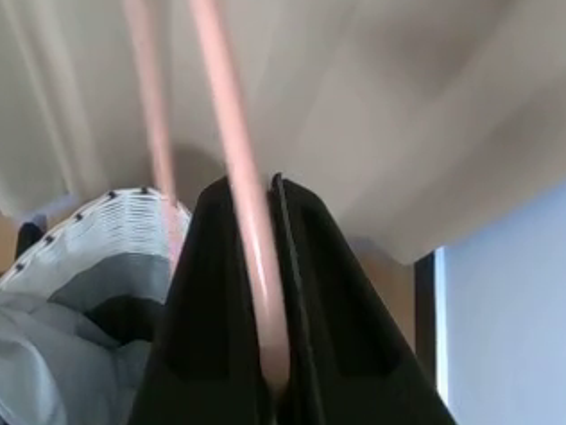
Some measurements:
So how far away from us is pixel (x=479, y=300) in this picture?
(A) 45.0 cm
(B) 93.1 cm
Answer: (B) 93.1 cm
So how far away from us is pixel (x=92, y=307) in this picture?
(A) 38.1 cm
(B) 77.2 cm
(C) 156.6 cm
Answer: (B) 77.2 cm
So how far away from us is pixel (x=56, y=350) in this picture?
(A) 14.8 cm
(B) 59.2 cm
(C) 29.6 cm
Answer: (B) 59.2 cm
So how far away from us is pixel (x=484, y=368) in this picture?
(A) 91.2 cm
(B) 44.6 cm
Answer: (A) 91.2 cm
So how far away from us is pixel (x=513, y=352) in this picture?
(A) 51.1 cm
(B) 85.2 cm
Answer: (B) 85.2 cm
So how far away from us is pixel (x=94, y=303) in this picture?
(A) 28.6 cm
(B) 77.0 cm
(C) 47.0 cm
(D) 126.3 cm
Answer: (B) 77.0 cm
